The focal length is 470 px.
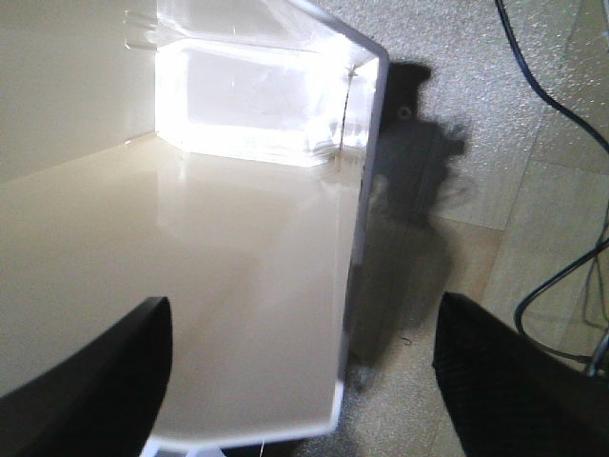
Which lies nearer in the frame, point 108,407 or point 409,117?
point 108,407

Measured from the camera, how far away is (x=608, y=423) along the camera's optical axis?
6.9 cm

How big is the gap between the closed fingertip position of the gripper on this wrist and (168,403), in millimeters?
133

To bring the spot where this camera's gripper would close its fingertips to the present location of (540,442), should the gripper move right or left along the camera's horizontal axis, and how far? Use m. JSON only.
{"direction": "right", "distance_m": 0.036}

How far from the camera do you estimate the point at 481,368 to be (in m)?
0.096

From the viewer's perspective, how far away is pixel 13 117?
1.258 ft

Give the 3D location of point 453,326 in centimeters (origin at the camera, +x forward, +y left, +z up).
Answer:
(10.8, -3.4, -2.6)

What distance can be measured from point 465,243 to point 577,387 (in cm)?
64.1

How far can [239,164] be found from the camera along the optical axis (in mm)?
613

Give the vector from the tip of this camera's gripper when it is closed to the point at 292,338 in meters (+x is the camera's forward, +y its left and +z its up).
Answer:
(0.141, 0.007, -0.040)

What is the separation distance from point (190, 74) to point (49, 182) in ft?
0.886

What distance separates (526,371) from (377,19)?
60.4 centimetres

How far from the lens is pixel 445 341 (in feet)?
0.373

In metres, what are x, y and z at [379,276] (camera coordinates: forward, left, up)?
(0.713, -0.112, -0.097)

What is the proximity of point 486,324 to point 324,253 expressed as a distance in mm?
254

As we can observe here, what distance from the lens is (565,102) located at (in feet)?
2.059

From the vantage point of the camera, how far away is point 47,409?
0.230 ft

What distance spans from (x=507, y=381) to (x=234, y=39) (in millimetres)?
567

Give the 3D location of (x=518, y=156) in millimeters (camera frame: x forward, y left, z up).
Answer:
(652, -293, 77)

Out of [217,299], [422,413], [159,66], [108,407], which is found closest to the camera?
[108,407]

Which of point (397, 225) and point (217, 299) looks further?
point (397, 225)

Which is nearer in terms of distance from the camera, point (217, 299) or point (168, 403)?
point (168, 403)

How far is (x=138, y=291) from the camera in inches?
11.76

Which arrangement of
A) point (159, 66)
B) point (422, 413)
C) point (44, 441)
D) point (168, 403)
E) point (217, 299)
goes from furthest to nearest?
point (422, 413) → point (159, 66) → point (217, 299) → point (168, 403) → point (44, 441)

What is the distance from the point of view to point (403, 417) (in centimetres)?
78.6

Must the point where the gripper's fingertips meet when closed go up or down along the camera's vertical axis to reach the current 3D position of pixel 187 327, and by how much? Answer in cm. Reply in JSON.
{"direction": "down", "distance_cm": 3.7}

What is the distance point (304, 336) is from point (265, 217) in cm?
18.8
